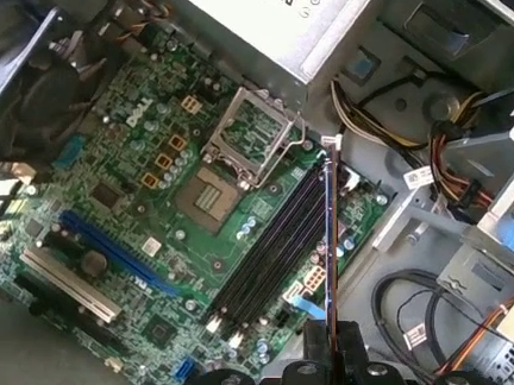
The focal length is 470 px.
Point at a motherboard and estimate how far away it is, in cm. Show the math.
Position in the image: (169, 245)
Opposite edges: (95, 355), (274, 101)
Apparent span = √((274 - 95)² + (355 - 101)²) = 311 px
Real span ≈ 24.8 cm
Depth = focal length × real span / apparent span = 470 × 24.8 / 311 = 37.5 cm
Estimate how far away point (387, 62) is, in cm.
37.4
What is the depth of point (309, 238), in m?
0.365
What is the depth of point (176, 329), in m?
0.375
